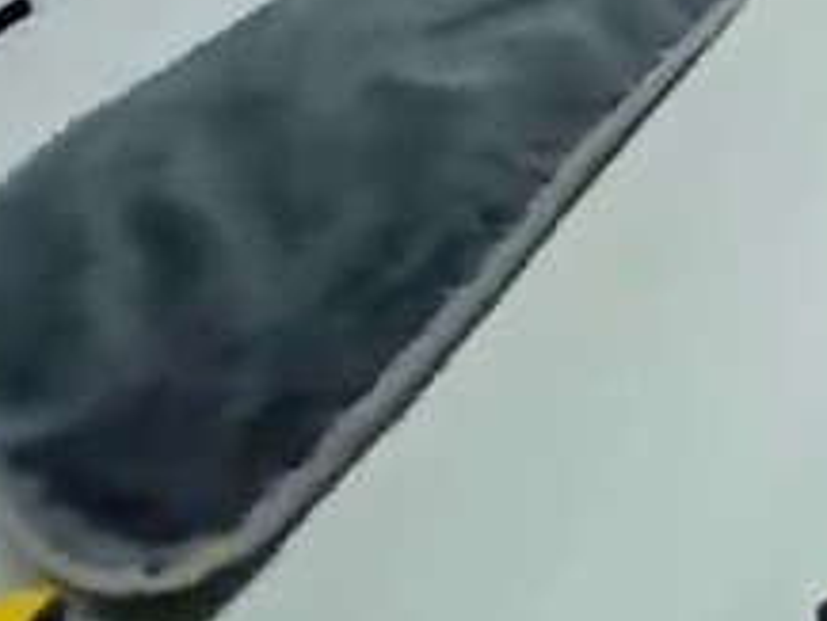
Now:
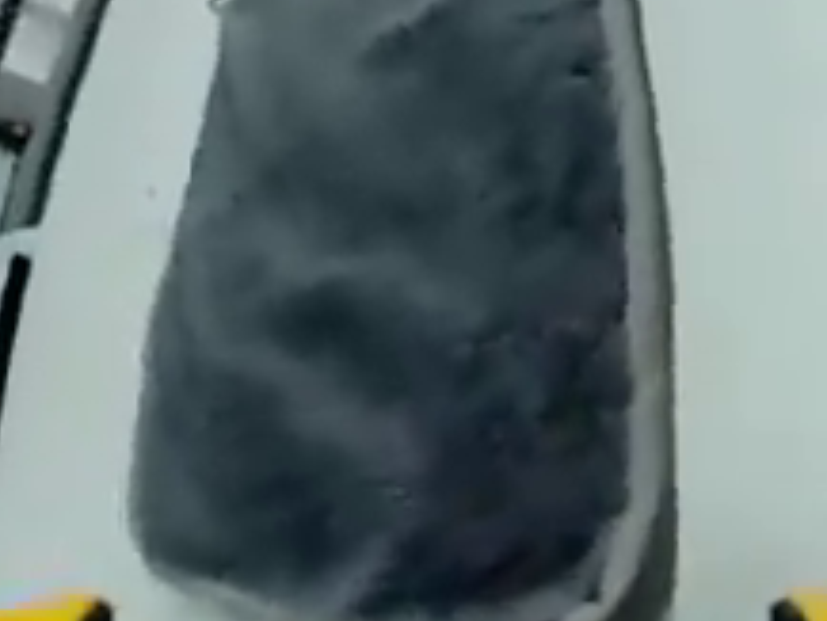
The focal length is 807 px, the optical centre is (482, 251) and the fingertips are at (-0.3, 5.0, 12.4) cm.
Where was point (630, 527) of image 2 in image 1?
[219, 550]
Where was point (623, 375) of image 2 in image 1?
[309, 444]
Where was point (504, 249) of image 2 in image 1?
[318, 292]
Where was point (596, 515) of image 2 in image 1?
[206, 522]
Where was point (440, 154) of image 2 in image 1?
[343, 189]
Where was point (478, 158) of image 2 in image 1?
[364, 215]
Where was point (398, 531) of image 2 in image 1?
[74, 419]
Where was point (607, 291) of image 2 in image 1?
[353, 381]
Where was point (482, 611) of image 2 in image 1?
[77, 520]
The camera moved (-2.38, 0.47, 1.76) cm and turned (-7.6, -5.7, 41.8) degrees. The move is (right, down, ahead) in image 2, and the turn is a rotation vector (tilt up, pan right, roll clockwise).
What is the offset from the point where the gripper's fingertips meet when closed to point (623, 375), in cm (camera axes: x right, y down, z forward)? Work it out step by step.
Match in image 1: (309, 444)
Lens distortion: small
Corrected for the turn = (309, 444) rotated by (7.6, 5.7, -41.8) degrees = (517, 377)
Shift in x = 517 − 623 = -106 px
Pixels from centre = 517 − 482 = 35 px
Depth = (focal length × move right − pixels from centre × move ahead) ÷ shift = (807 × (-2.38) − 35 × 1.76) ÷ (-106) = (-1920.66 − 61.6) ÷ (-106) = -1982.26 ÷ (-106) = 18.7 cm
Right of the camera = (x − centre x) × depth ÷ focal length = (623 − 482) × 18.7 ÷ 807 = 3.3 cm
Down from the camera = (y − centre y) × depth ÷ focal length = (375 − 251) × 18.7 ÷ 807 = 2.9 cm
Offset = (right, down, depth) − fingertips = (3.3, 2.9, 18.7) − (-0.3, 5.0, 12.4) = (3.6, -2.1, 6.3) cm
Would the fingertips close on that exact spot? no
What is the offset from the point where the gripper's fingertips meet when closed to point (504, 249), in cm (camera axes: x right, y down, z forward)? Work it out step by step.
Match in image 1: (318, 292)
Lens distortion: small
Corrected for the turn = (318, 292) rotated by (7.6, 5.7, -41.8) degrees = (425, 263)
Shift in x = 425 − 504 = -79 px
Pixels from centre = 425 − 482 = -57 px
Depth = (focal length × move right − pixels from centre × move ahead) ÷ shift = (807 × (-2.38) − (-57) × 1.76) ÷ (-79) = (-1920.66 − (-100.32)) ÷ (-79) = -1820.34 ÷ (-79) = 23.0 cm
Right of the camera = (x − centre x) × depth ÷ focal length = (504 − 482) × 23.0 ÷ 807 = 0.6 cm
Down from the camera = (y − centre y) × depth ÷ focal length = (249 − 251) × 23.0 ÷ 807 = -0.1 cm
Offset = (right, down, depth) − fingertips = (0.6, -0.1, 23.0) − (-0.3, 5.0, 12.4) = (0.9, -5.1, 10.6) cm
Would the fingertips close on that exact spot? no
